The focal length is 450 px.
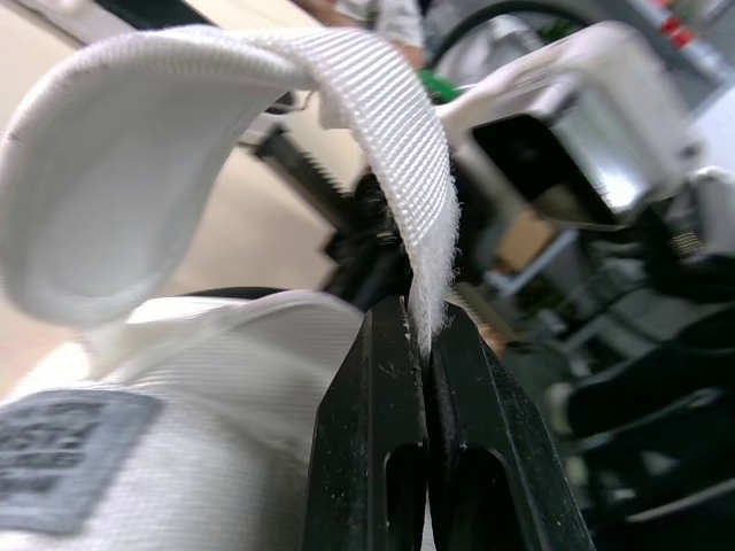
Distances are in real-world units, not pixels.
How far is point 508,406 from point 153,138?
6.8 cm

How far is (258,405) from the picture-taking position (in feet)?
0.294

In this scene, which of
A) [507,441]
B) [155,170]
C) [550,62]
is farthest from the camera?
[550,62]

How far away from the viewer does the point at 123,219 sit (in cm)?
8.2

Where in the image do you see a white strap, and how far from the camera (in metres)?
(229, 102), 0.071 metres

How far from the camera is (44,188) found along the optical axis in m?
0.067

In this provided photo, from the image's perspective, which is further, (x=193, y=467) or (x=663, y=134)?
(x=663, y=134)

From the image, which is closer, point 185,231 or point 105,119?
point 105,119

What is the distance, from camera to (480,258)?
0.504 ft

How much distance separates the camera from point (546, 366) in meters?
0.175

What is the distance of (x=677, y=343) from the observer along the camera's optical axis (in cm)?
13.2

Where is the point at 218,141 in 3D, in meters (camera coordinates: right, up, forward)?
(-0.028, 0.025, 0.083)

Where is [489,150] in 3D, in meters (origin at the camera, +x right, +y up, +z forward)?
(0.036, 0.038, 0.135)

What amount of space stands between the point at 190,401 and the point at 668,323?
0.460 feet

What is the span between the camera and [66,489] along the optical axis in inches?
2.33

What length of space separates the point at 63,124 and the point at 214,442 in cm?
5.3

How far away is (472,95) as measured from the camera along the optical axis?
0.450 feet
